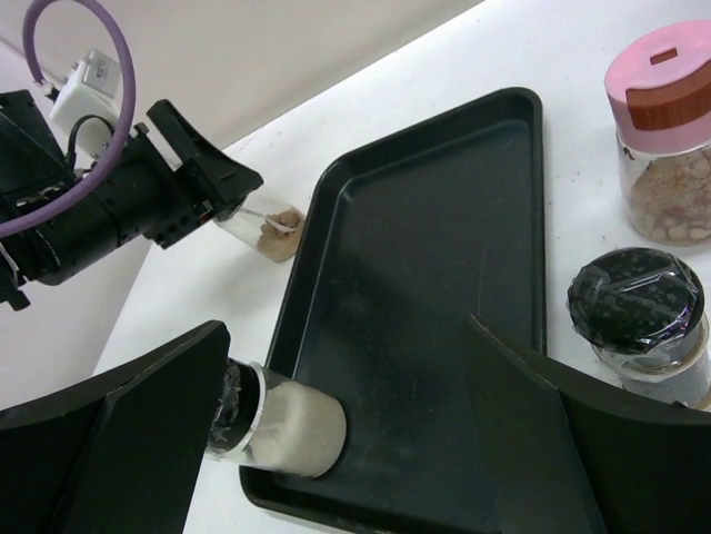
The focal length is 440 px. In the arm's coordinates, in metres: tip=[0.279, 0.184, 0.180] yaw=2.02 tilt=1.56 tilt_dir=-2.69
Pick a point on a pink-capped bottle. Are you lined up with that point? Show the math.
Pink-capped bottle: at (658, 82)
Where the gripper would land if lowered straight down: (524, 444)
Error right in the picture ≈ 0.127 m
Error up in the picture ≈ 0.095 m
Picture right, in the arm's axes = (cos(yaw), sin(yaw)) = (cos(2.02), sin(2.02)) = (-0.434, 0.901)
Picture up, in the arm's axes = (-sin(yaw), cos(yaw)) = (-0.901, -0.434)
Move = error right · picture right + error up · picture up = 0.127 · (-0.434, 0.901) + 0.095 · (-0.901, -0.434) = (-0.141, 0.073) m
Target = tip + move = (0.279, 0.184) + (-0.141, 0.073) = (0.138, 0.257) m
Distance to move = √((-0.141)² + 0.073²) = 0.159 m
Lined up (within 0.02 m)? 0.159 ≥ 0.02, so no
